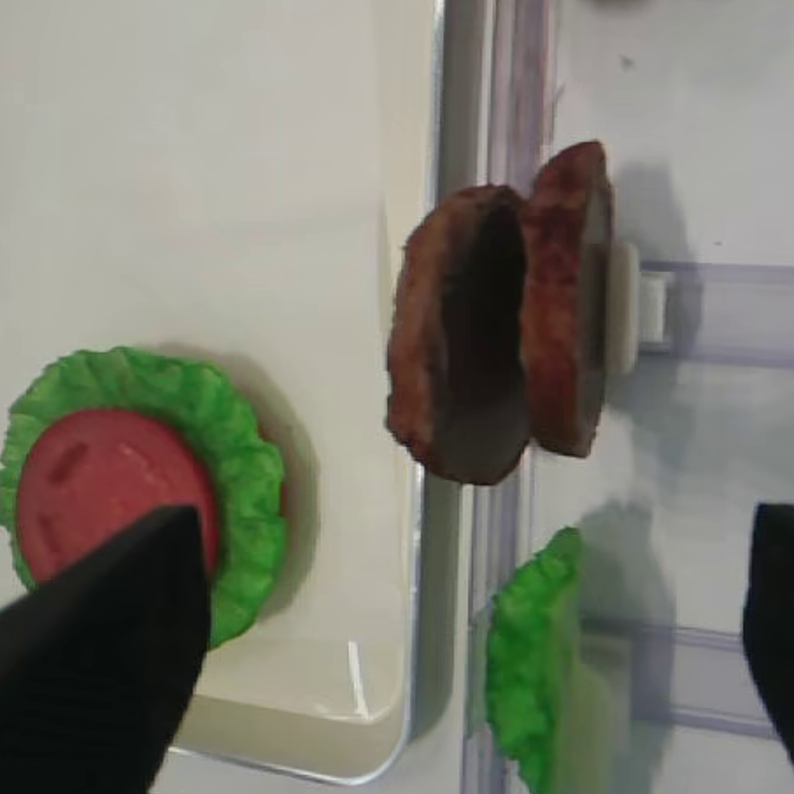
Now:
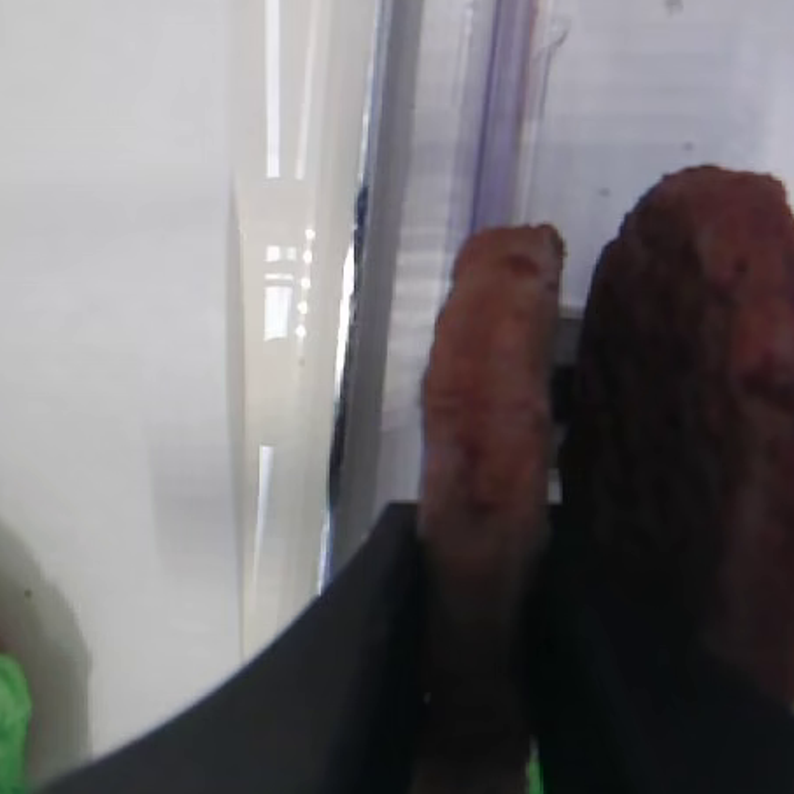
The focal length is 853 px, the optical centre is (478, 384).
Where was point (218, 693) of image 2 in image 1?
on the gripper
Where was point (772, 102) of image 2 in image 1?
[696, 112]
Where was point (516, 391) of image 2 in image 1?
[438, 240]
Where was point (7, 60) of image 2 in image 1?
[283, 149]
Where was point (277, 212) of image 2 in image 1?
[408, 211]
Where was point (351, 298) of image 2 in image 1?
hidden
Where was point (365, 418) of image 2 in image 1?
hidden
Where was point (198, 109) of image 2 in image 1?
[369, 161]
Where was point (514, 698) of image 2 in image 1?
[439, 379]
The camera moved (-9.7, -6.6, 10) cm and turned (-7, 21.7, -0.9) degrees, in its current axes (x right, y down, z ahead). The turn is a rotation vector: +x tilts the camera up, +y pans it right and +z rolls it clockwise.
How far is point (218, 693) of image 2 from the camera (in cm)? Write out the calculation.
Same point in image 1: it moves with the camera, so can't triangulate
Estimated depth ≈ 7.3 cm
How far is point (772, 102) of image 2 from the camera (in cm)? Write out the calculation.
Same point in image 1: (696, 112)
Lens distortion: small
Corrected for the turn = (696, 112) rotated by (7, -21.7, 0.9) degrees = (375, 0)
Disparity in x = 375 - 772 = -397 px
Pixels from centre = 375 - 478 = -103 px
Depth = (focal length * move right - pixels from centre * move ahead) / disparity = (853 * (-9.7) - (-103) * 10) / (-397) = (-8274.1 - (-1030)) / (-397) = -7244.1 / (-397) = 18.2 cm
